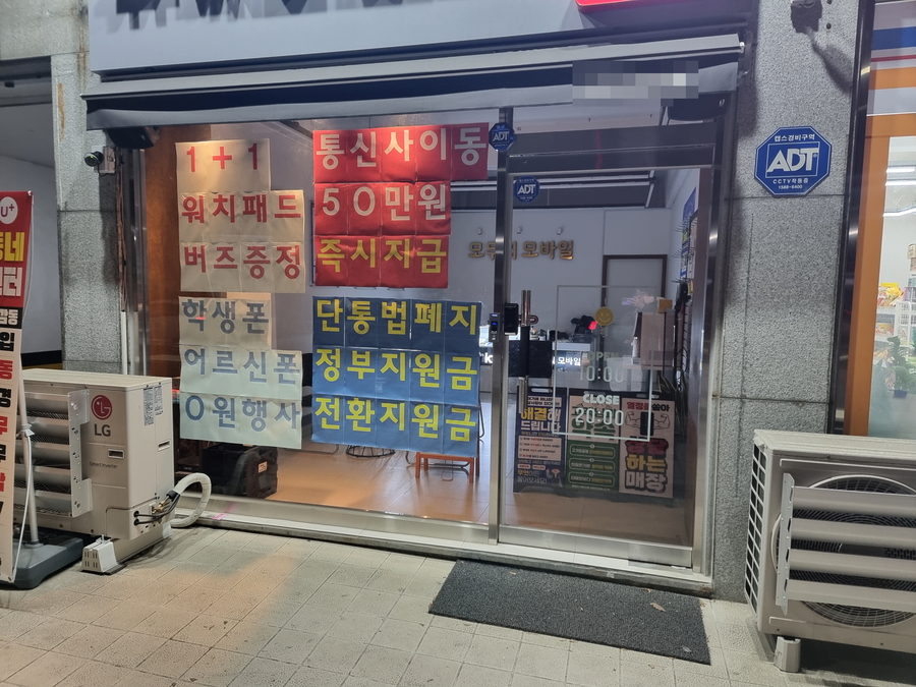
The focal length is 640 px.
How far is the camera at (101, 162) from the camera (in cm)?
366.4
